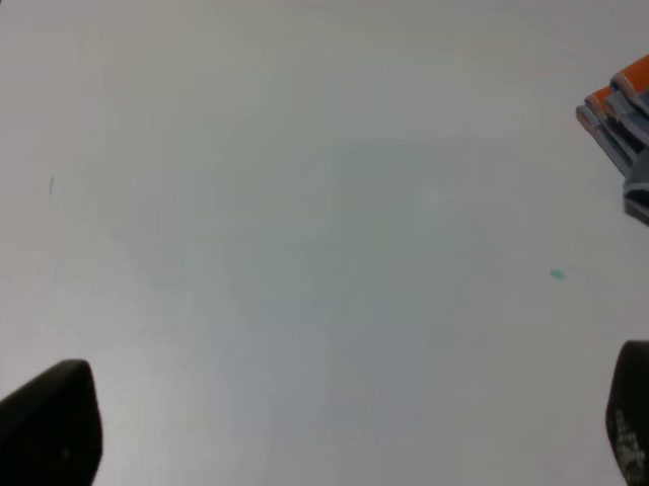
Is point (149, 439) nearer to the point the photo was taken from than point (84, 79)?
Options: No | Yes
Yes
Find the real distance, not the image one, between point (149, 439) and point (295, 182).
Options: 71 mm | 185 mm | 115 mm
185 mm
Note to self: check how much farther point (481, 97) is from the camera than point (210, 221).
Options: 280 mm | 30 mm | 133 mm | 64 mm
64 mm
